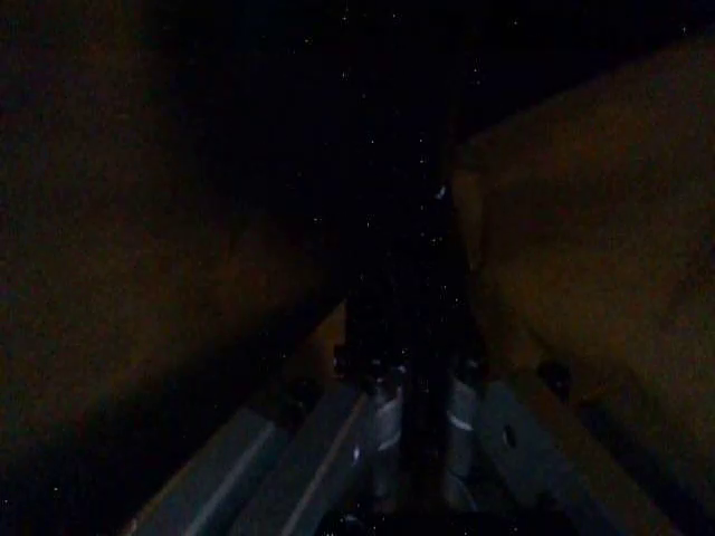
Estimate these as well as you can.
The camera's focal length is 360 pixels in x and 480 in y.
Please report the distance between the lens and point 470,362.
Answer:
91 millimeters
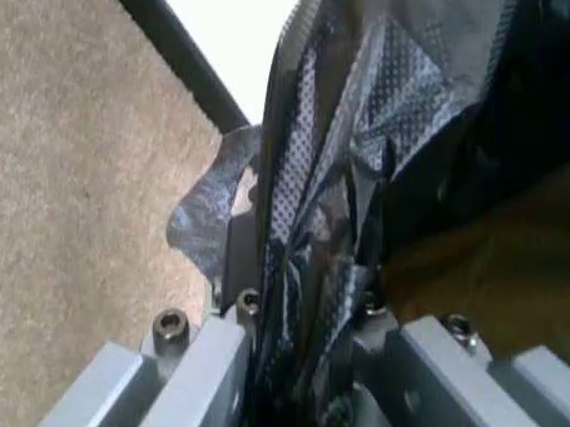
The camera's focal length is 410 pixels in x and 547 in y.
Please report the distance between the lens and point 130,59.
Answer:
481 millimeters
